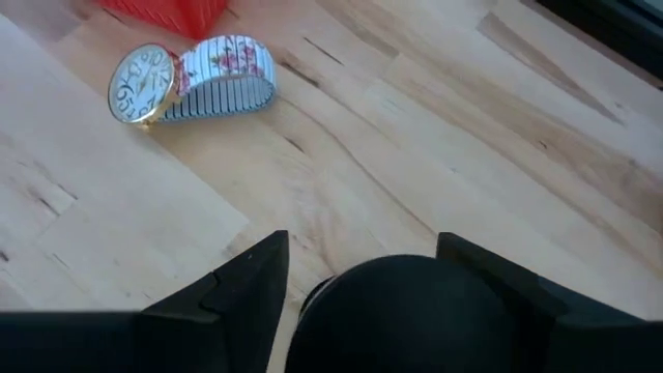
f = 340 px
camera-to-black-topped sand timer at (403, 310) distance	2.5 in.
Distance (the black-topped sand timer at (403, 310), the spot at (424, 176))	4.9 in.
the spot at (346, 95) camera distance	7.5 in.
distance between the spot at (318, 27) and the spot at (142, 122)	4.5 in.
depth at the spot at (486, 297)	2.7 in.
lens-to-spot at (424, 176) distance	7.0 in.
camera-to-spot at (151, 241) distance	6.2 in.
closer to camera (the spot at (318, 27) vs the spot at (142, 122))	The spot at (142, 122).
